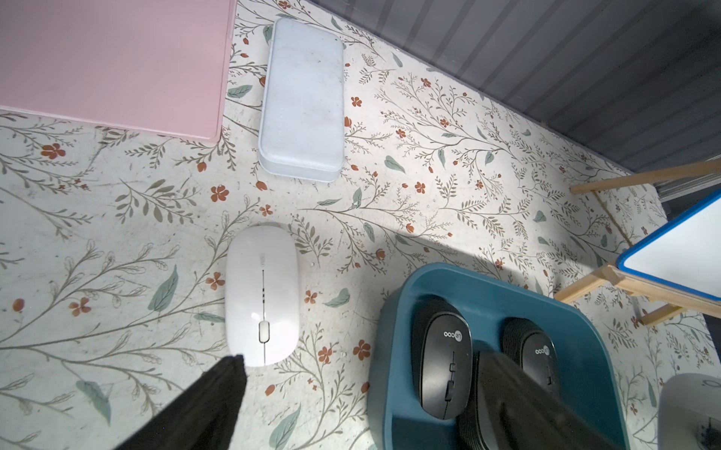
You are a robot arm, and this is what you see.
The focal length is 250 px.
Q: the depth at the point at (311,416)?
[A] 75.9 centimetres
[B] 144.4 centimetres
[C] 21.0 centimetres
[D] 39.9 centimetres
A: C
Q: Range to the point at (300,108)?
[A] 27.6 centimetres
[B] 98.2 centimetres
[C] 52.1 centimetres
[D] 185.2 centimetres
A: A
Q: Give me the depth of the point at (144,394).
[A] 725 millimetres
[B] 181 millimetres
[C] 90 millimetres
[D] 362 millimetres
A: B
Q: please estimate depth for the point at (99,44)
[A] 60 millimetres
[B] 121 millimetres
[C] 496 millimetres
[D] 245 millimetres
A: D
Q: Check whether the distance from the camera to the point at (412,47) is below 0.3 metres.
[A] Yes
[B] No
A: B
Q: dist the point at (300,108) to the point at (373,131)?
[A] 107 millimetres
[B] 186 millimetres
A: A
